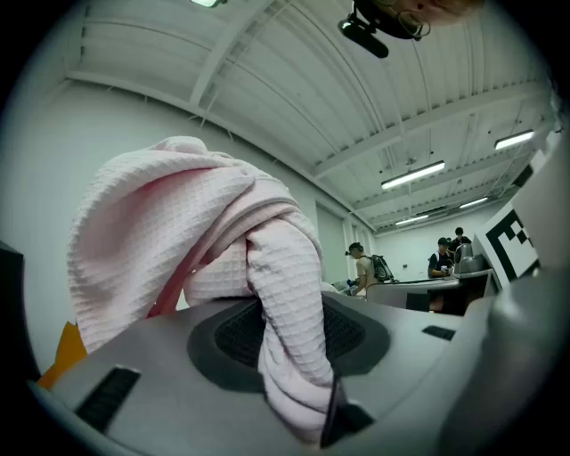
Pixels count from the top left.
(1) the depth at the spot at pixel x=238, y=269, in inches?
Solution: 3.1
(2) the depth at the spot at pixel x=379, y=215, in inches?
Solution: 150.1
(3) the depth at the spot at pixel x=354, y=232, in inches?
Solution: 142.6
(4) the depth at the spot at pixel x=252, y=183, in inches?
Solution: 3.8
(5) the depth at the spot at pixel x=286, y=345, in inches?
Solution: 2.5
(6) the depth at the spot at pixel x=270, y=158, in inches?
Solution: 65.5
